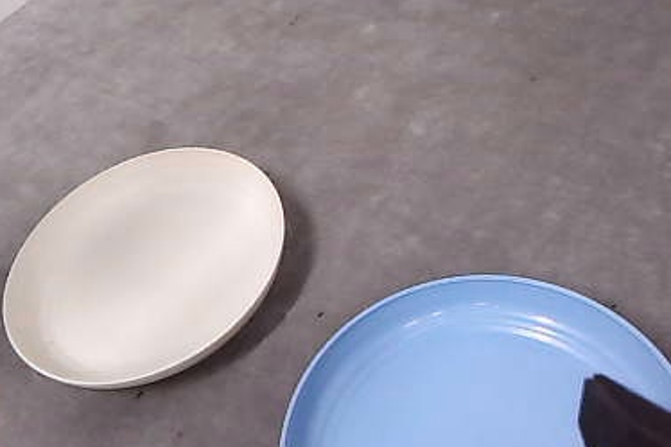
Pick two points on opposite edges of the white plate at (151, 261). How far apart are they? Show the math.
Real size ≈ 19.7 cm
Edges: (17, 349), (274, 188)
Size in the image = √((274 − 17)² + (349 − 188)²) = 303 px
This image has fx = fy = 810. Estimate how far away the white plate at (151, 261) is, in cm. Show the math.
Depth = focal length × real size ÷ size in the image = 810 × 19.7 ÷ 303 = 52.7 cm
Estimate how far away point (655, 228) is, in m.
0.473
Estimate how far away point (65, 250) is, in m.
0.587
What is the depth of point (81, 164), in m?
0.670
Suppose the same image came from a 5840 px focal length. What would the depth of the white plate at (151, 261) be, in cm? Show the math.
Depth = focal length × real size ÷ size in the image = 5840 × 19.7 ÷ 303 = 379.7 cm
